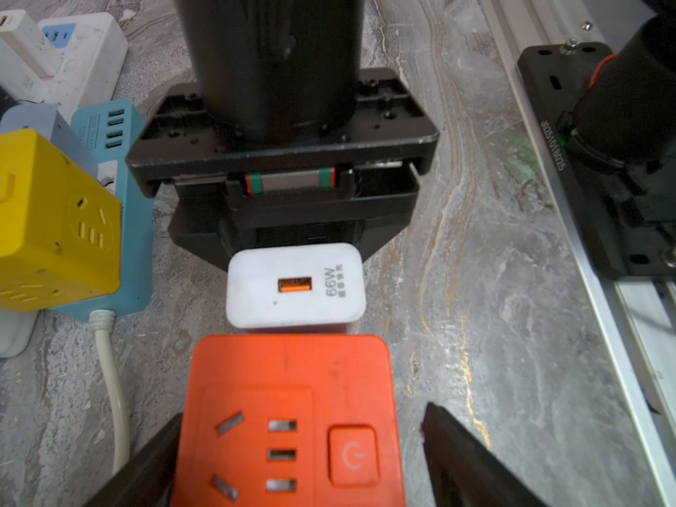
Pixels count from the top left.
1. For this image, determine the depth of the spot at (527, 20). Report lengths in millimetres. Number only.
297
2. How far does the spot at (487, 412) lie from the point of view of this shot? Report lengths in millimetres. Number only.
161
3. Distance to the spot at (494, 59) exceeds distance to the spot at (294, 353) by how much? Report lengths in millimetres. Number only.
193
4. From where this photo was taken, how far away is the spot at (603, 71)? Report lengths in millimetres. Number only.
207
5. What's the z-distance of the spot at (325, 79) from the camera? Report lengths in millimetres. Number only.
83
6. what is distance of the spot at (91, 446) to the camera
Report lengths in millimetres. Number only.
145
